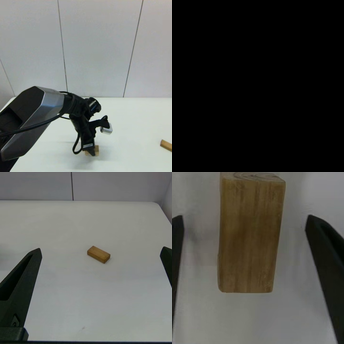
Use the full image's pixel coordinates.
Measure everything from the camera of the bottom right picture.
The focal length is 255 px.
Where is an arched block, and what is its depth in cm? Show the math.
Position in the image: (251, 231)
Opposite edges: (219, 231), (279, 233)
Apparent size = sqrt((279 - 219)^2 + (233 - 231)^2) = 60 px
Actual size ≈ 2.8 cm
Distance from the camera = focal length * actual size / apparent size = 255 * 2.8 / 60 = 11.9 cm
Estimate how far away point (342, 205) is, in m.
0.15
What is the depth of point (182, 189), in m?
0.14
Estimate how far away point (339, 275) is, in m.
0.09
